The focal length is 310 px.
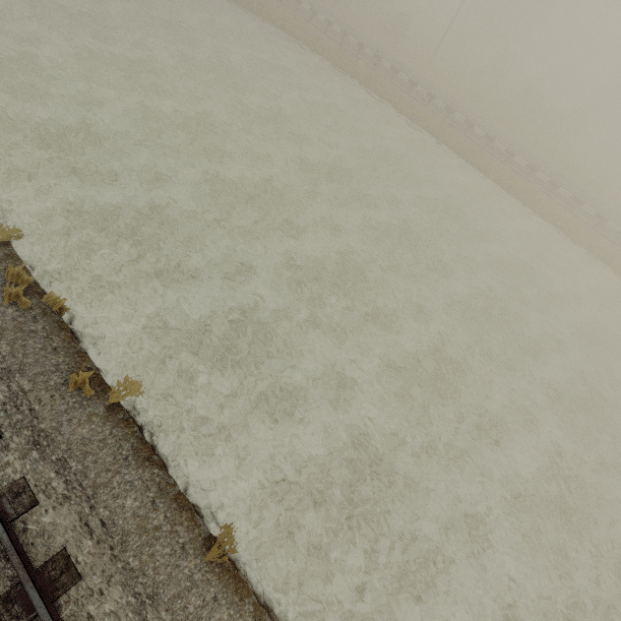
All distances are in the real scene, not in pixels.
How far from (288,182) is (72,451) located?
43.6 feet

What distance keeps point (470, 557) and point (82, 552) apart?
8.93 meters

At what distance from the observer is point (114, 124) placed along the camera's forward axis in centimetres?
1348

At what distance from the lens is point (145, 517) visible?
5820 millimetres

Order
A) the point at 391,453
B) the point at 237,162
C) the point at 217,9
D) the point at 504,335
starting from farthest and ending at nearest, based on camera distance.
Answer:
the point at 217,9 → the point at 237,162 → the point at 504,335 → the point at 391,453

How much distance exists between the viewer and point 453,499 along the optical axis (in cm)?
905

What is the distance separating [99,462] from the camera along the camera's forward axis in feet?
19.8

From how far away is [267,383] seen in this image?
9235 mm

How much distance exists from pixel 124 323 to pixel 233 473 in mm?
5079

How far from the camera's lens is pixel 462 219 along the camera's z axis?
18.6 meters

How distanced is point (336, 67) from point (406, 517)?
1206 inches

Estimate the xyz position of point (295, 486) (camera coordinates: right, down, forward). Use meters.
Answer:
(-0.37, 4.45, 7.96)

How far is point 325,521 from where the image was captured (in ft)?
25.4

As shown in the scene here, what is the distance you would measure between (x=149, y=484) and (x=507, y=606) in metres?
9.19

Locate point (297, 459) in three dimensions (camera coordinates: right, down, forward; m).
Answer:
(-0.34, 3.94, 8.34)

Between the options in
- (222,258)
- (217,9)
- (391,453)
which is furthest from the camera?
(217,9)

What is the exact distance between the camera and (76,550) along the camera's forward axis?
5.18 metres

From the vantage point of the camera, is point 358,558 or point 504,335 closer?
point 358,558

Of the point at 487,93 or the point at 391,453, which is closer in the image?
the point at 391,453

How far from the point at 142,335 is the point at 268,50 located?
25.0 meters

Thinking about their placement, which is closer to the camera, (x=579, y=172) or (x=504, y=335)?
(x=504, y=335)

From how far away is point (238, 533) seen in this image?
6938mm
